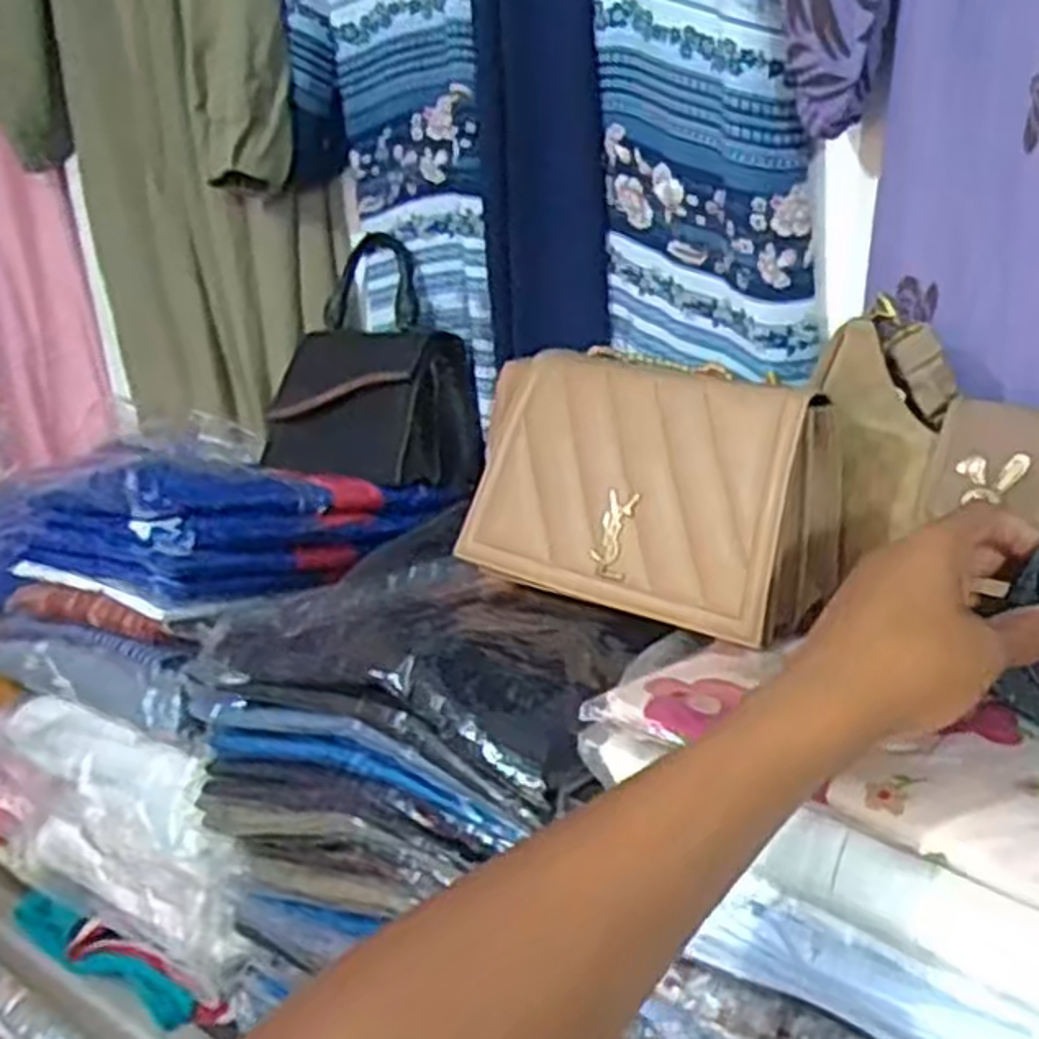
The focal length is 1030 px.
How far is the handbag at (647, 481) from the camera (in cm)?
61.7
